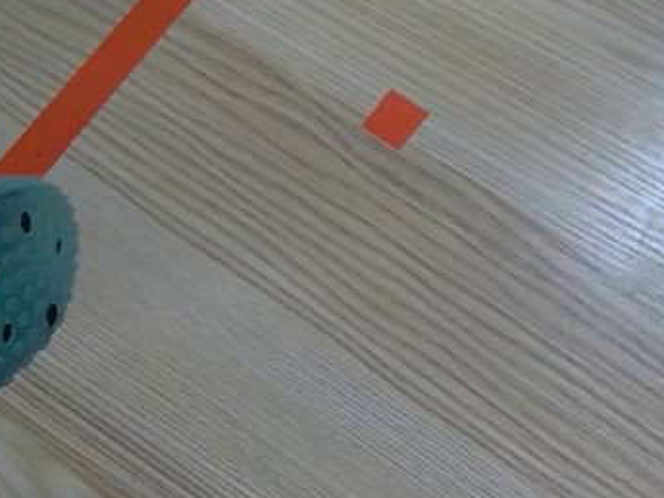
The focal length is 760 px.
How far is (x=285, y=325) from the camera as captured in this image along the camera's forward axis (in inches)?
11.62

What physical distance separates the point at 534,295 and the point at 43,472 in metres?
0.192

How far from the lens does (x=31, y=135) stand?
0.331 meters

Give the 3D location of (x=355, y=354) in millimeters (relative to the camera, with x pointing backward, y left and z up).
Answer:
(-288, -9, -39)

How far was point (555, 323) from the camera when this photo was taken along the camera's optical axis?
0.278 meters

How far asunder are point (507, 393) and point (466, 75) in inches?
5.09

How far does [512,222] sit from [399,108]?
67 millimetres

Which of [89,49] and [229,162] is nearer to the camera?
[229,162]

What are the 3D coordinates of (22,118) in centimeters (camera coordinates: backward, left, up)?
(-33.3, 12.8, 5.5)

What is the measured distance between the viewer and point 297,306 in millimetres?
296

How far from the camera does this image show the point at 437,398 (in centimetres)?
27.9

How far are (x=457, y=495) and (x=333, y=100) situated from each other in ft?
0.528

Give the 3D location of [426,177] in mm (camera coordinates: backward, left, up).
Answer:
(-299, -38, 29)

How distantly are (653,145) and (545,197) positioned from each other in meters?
0.049

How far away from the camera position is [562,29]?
30.4 cm

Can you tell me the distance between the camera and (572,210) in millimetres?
286

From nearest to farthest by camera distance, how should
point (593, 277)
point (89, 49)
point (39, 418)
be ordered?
1. point (593, 277)
2. point (39, 418)
3. point (89, 49)

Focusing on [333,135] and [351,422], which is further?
[333,135]

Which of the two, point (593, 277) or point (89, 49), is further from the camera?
point (89, 49)

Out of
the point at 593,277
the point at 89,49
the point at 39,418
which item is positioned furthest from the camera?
the point at 89,49

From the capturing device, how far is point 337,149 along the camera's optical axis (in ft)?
1.010

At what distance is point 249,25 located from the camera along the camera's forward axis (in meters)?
0.327
